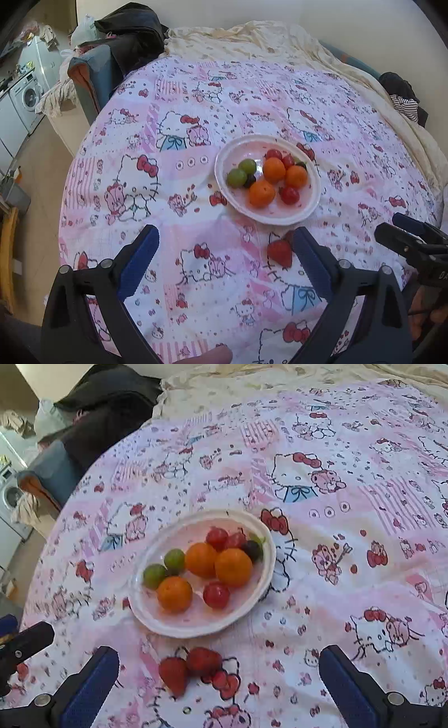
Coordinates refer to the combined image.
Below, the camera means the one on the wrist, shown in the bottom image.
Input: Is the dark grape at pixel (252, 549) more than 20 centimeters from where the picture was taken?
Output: yep
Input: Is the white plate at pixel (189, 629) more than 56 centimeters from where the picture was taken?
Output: nope
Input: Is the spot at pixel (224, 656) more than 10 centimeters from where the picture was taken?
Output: yep
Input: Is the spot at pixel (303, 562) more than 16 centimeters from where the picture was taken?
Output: yep
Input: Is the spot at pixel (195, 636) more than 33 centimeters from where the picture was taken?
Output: nope
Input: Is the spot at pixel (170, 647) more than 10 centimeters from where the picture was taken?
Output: yep
